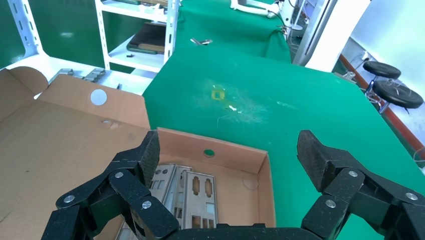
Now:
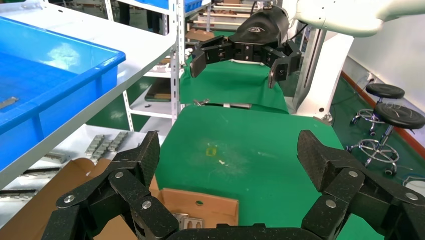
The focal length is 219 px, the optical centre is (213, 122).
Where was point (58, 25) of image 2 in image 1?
out of view
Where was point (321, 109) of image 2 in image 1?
hidden
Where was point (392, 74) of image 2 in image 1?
[389, 55]
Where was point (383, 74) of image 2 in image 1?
[379, 54]
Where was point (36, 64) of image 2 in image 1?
out of view
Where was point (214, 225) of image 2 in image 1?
[230, 184]
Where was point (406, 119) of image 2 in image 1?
[405, 98]
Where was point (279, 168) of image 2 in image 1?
[305, 122]
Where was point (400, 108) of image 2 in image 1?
[399, 87]
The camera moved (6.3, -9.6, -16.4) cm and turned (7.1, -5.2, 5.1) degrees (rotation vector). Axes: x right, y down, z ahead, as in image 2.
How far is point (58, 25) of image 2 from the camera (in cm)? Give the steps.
In image 1: out of view, so can't triangulate
Estimated depth ≈ 60.8 cm
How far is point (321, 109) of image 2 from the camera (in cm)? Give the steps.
In image 1: hidden, so can't triangulate
Estimated depth ≈ 190.4 cm
